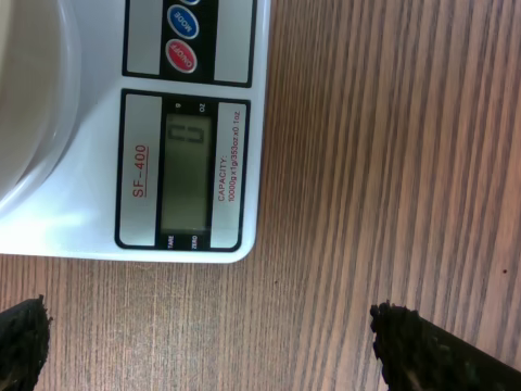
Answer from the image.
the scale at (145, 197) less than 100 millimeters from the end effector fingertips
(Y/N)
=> Y
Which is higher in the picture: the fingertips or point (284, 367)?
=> the fingertips
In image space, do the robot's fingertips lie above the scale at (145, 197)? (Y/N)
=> N
